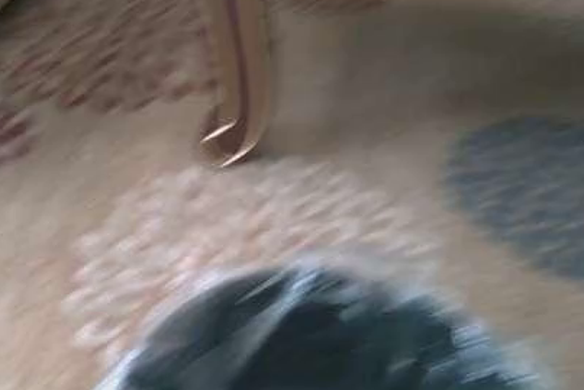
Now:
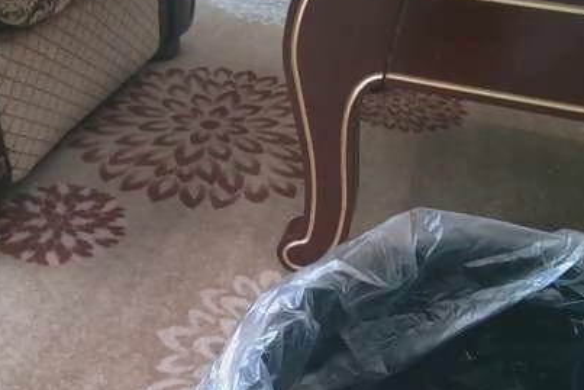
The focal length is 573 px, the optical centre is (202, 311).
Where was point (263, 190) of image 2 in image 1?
[182, 88]
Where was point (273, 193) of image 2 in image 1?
[193, 89]
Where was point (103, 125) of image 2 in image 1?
[4, 36]
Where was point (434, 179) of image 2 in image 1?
[363, 60]
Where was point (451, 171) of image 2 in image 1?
[381, 51]
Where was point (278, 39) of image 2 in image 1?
out of view
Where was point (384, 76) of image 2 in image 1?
out of view
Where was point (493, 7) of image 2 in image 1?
out of view
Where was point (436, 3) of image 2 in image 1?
out of view
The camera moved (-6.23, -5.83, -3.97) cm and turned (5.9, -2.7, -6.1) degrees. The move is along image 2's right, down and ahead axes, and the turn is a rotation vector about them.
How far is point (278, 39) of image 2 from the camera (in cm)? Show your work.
In image 1: out of view, so can't triangulate
Estimated depth: about 154.7 cm
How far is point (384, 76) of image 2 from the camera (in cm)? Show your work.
In image 1: out of view, so can't triangulate
Estimated depth: about 65.0 cm
